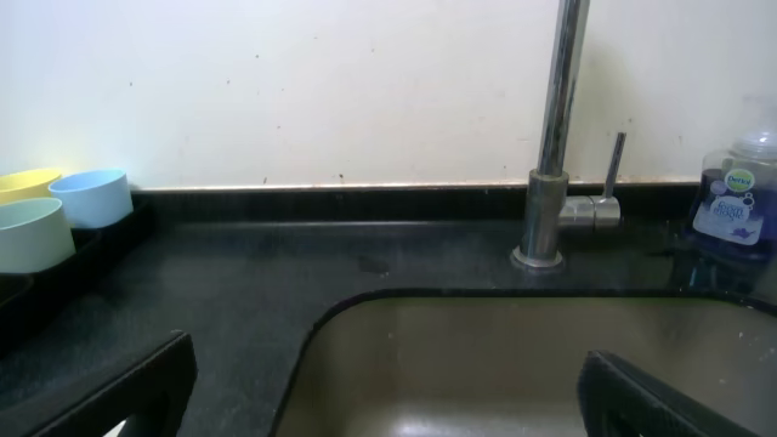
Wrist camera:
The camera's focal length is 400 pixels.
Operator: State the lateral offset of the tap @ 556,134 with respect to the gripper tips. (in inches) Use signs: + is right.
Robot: +6.1
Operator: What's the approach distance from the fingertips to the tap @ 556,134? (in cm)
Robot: 30.3
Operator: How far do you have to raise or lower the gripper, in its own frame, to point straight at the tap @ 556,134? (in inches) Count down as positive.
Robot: +1.1
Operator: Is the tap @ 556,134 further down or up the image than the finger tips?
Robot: up
